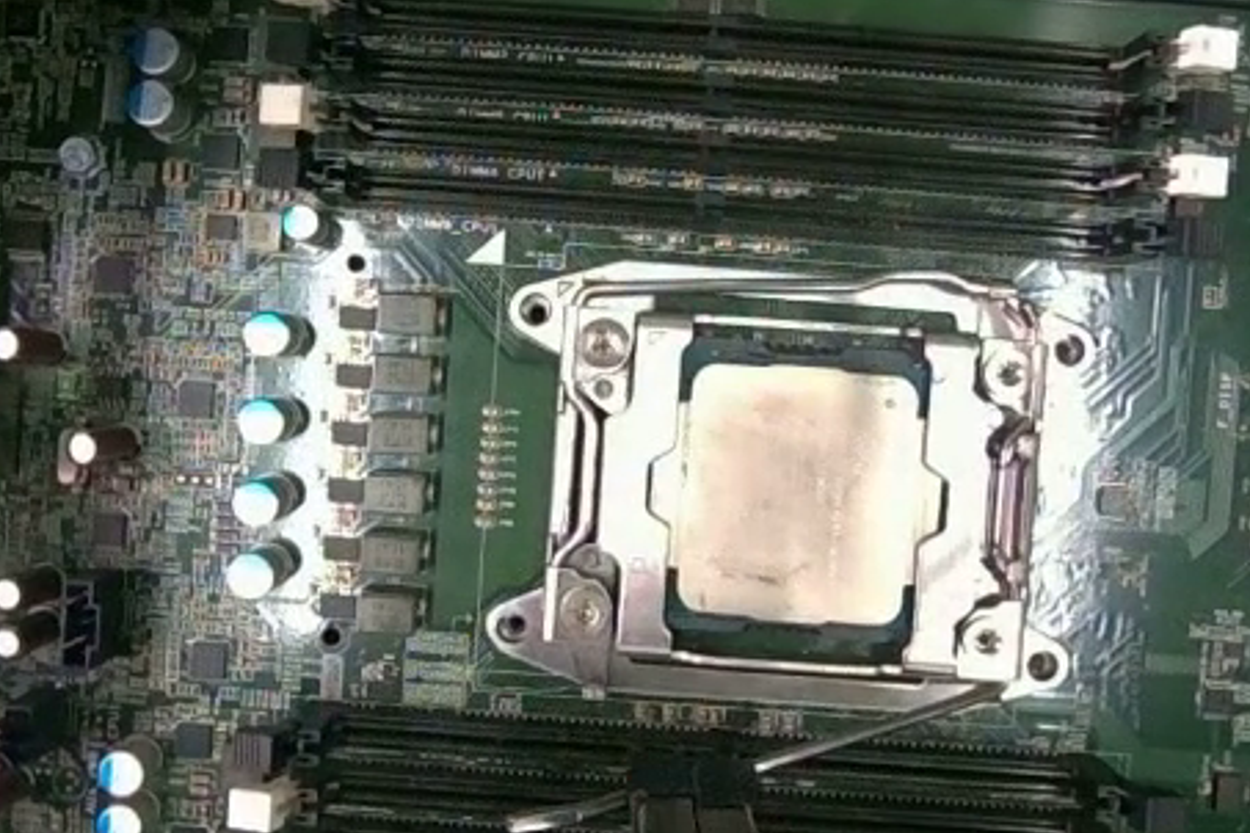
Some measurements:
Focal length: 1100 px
- if the fingers only open to 2 cm, is the small square silver-topped cpu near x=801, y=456 too wide for them? Yes or no?
- Yes
- Which side of the motherboard near x=544, y=368 is the small square silver-topped cpu on in the image, left or right?
- Right
